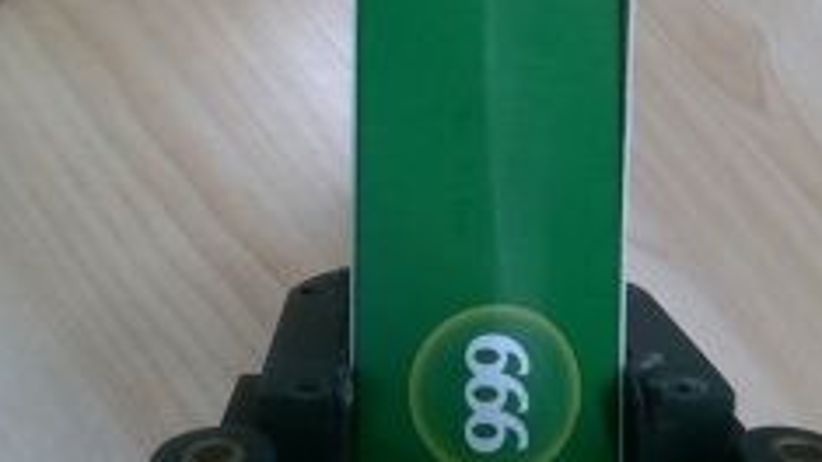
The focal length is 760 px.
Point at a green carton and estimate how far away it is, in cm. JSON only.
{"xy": [491, 309], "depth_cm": 8.1}
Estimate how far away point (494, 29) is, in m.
0.08
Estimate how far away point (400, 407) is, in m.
0.08
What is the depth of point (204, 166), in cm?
25.0
